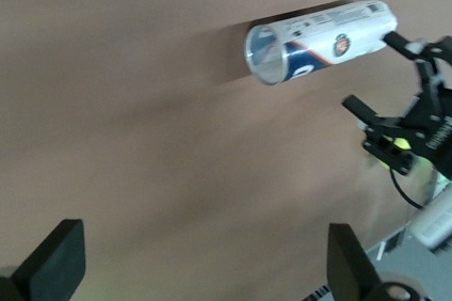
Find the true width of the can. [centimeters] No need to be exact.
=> around 7 cm
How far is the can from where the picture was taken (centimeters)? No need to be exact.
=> around 48 cm
